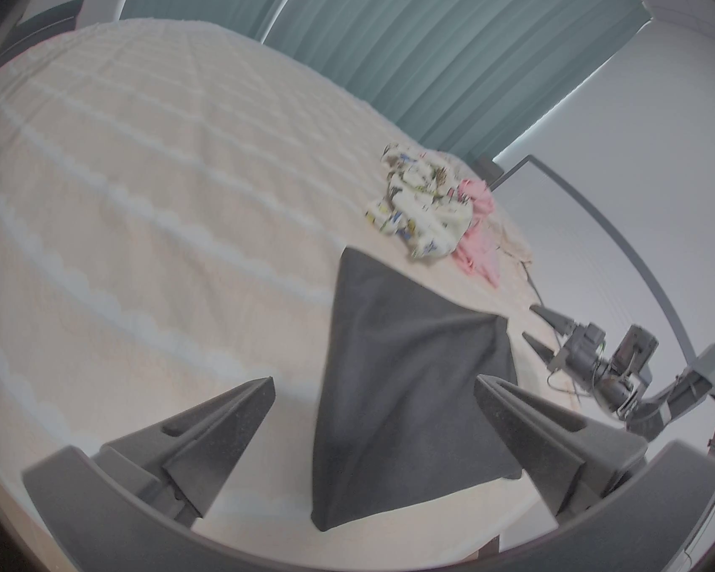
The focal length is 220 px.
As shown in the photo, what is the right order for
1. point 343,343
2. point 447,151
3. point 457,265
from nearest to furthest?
point 343,343
point 457,265
point 447,151

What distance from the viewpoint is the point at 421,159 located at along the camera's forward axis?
44.5 cm

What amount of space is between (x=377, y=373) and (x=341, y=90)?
1.135 metres

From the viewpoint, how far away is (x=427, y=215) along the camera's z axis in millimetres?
310

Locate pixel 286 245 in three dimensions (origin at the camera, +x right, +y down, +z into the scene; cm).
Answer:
(-6.5, -3.6, 19.1)

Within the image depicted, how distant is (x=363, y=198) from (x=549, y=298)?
882 millimetres

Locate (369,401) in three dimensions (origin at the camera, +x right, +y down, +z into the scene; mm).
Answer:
(7, 80, 141)

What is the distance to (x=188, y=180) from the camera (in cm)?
15.7

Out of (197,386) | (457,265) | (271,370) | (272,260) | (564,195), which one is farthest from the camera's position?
(564,195)

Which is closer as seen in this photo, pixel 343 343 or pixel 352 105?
pixel 343 343

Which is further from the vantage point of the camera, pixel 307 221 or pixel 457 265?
pixel 457 265

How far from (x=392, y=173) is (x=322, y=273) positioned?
323 millimetres

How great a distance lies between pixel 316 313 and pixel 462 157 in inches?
70.42

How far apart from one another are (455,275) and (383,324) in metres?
0.253

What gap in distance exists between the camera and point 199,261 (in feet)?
0.454

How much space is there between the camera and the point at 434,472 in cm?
13.9

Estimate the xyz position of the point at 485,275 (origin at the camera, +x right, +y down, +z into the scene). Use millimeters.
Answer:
(306, -23, 473)

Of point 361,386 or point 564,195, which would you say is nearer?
point 361,386

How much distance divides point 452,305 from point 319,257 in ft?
0.592

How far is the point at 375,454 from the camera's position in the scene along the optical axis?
125mm

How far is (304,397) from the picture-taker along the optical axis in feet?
0.449

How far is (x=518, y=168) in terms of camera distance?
3.373 feet

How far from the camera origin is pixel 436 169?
0.409m
